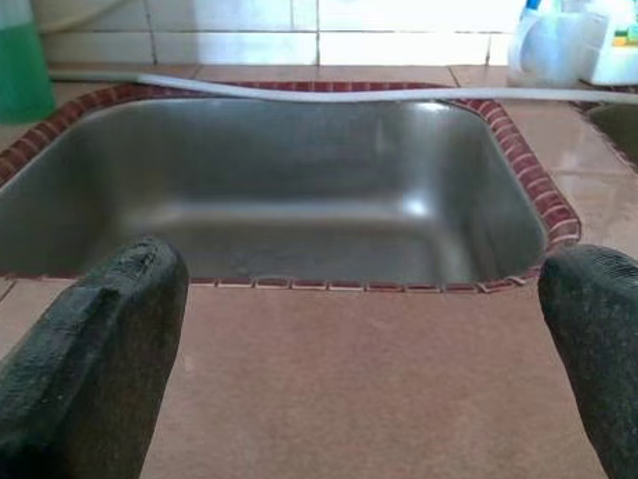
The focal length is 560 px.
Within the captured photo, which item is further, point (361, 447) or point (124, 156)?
point (124, 156)

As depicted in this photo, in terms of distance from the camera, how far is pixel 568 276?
9.2cm

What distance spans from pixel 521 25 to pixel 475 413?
42.0 centimetres

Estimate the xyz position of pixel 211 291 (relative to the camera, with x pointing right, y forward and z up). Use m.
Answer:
(-0.056, 0.291, -0.027)

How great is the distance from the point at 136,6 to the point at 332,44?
0.223m

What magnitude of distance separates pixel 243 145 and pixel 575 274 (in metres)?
0.534

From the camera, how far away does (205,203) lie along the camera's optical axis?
2.079ft

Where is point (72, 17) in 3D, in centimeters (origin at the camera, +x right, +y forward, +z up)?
(-28.0, 61.8, 25.2)

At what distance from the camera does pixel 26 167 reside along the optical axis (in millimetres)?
454

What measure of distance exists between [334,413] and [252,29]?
1.673 feet

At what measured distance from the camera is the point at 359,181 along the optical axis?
61.6 cm

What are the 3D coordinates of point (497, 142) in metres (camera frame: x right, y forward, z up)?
(0.153, 0.471, 0.083)

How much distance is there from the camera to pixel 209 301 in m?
0.284

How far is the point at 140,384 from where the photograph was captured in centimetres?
7.8

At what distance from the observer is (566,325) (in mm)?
92

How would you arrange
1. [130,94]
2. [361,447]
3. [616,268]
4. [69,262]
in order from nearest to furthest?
[616,268] → [361,447] → [69,262] → [130,94]

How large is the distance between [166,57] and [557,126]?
0.434m

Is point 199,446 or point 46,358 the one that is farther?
point 199,446

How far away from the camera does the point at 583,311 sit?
87mm

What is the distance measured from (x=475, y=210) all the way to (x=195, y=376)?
0.345 m

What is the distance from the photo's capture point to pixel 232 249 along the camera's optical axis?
0.605 m

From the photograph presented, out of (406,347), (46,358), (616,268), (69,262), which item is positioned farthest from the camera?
(69,262)

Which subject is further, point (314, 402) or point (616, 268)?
point (314, 402)
